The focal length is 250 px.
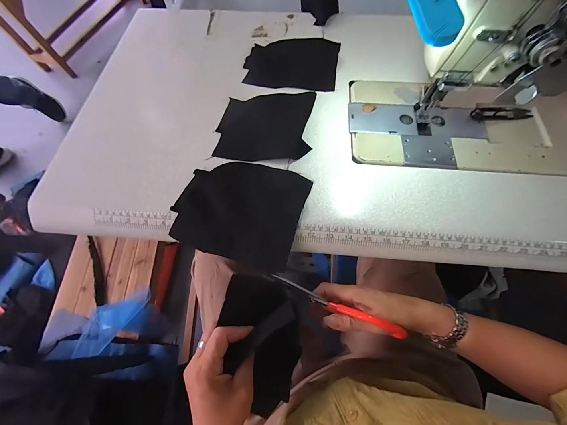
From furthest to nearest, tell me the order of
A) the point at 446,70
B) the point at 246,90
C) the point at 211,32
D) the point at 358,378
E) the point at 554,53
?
1. the point at 211,32
2. the point at 246,90
3. the point at 358,378
4. the point at 446,70
5. the point at 554,53

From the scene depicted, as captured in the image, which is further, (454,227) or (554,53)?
(454,227)

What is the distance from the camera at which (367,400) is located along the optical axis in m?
0.27

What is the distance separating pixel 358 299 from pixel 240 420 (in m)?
0.19

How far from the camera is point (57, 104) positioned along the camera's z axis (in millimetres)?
1406

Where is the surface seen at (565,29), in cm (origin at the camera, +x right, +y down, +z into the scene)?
(25.0, -16.2, 22.3)

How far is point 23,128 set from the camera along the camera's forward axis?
1.34 metres

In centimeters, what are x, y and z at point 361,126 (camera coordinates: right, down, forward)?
(12.5, -13.7, 40.3)

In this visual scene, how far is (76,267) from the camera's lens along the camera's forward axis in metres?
0.64

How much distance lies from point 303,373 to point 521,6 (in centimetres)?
53.9

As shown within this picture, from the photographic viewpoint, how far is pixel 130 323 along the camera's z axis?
57.3 cm

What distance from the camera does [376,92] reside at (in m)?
0.44

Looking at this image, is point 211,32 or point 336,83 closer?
point 336,83

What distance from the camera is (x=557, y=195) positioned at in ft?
1.19

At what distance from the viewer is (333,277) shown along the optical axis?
3.219ft

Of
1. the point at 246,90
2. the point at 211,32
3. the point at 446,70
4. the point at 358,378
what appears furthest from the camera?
the point at 211,32

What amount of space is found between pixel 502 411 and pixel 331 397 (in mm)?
458

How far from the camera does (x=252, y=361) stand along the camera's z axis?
28.7 centimetres

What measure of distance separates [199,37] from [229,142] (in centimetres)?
28.0

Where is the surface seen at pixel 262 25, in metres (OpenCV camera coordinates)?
(-0.044, -0.386, 0.518)

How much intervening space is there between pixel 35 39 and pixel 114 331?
1.72m

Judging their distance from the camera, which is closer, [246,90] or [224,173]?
[224,173]
